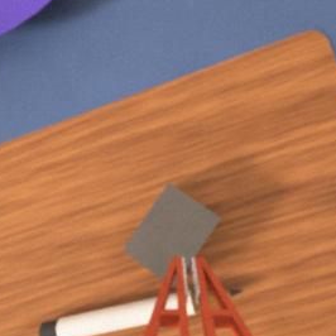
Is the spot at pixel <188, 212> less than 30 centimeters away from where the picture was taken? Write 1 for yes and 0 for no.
1
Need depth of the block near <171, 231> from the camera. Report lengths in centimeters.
13 centimeters
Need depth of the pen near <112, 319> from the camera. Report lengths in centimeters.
13 centimeters
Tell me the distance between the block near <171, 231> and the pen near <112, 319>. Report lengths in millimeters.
48 millimeters
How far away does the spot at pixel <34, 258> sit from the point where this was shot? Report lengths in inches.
6 inches
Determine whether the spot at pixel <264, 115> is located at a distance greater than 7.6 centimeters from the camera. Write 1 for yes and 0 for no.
1
